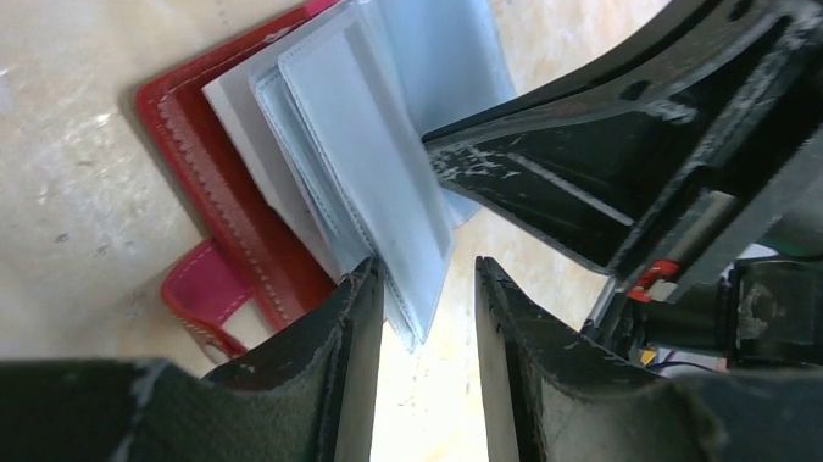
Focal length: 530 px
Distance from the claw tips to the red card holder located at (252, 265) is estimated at 4.8 cm.
